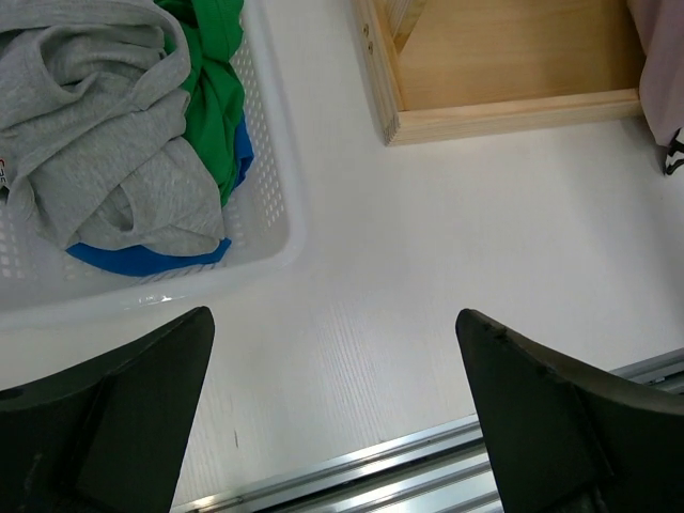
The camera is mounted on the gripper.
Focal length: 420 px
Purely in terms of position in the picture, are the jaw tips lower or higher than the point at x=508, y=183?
lower
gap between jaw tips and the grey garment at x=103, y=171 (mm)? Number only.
224
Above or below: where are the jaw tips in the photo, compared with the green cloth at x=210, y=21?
below
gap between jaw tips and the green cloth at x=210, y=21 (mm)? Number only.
314
